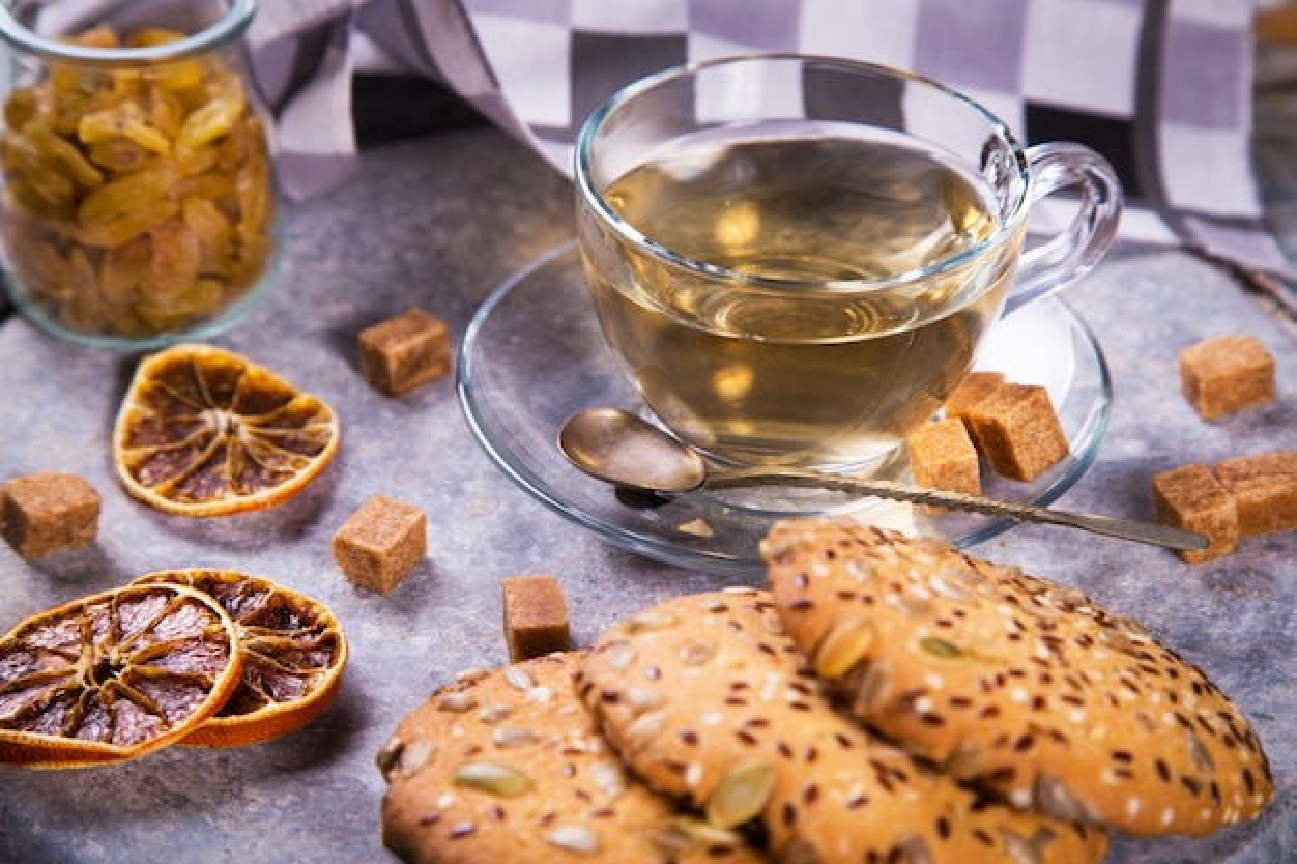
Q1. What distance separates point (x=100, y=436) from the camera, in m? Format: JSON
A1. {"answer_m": 0.554}

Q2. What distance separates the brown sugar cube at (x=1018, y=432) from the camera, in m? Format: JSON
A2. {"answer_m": 0.519}

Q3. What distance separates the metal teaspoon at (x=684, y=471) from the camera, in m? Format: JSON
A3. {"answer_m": 0.516}

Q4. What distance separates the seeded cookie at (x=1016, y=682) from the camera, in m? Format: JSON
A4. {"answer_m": 0.436}

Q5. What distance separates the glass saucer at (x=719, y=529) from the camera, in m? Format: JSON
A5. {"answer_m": 0.507}

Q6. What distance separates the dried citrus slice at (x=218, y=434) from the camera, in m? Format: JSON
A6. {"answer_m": 0.545}

